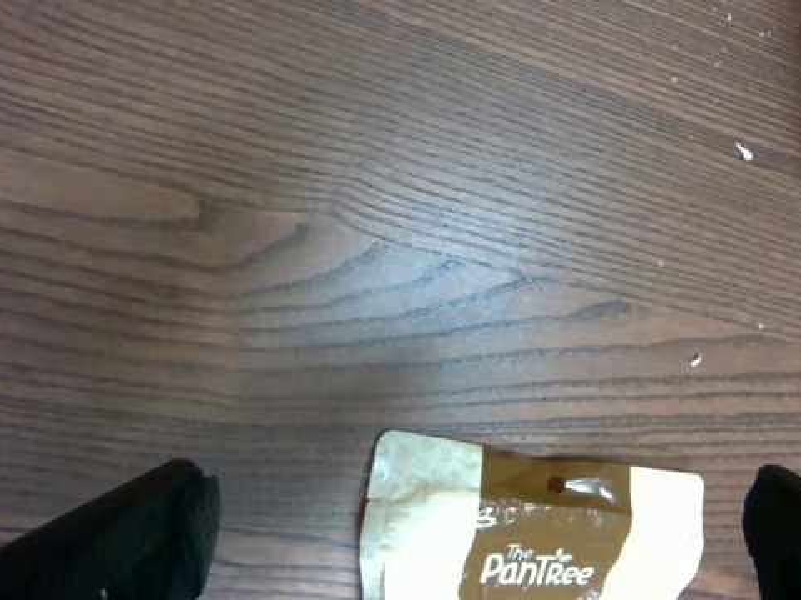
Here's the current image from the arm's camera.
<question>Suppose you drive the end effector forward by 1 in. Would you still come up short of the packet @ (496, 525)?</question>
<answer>yes</answer>
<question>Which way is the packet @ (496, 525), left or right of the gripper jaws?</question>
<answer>Looks like right.</answer>
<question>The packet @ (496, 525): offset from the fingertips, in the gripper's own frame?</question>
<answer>Shift 0.5 in right, 4.1 in down and 3.3 in forward.</answer>
